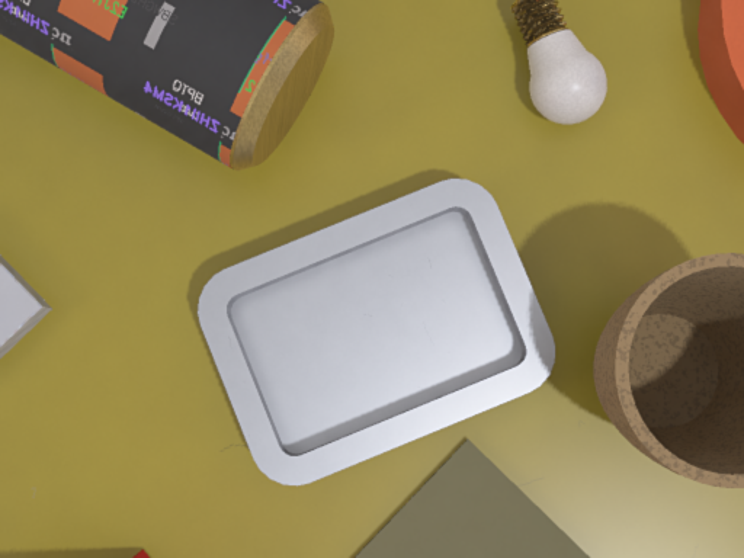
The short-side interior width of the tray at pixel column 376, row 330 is 0.05m.
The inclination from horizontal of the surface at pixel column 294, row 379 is 0°.
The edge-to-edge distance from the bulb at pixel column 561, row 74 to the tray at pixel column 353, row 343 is 0.03m.
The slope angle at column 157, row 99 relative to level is 57°.
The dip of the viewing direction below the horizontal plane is 85°.
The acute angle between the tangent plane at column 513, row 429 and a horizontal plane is 0°.
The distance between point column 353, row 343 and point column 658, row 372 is 0.09m.
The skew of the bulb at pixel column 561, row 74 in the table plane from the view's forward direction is 19°.
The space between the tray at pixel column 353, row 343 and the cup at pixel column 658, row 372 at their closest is 0.01m.
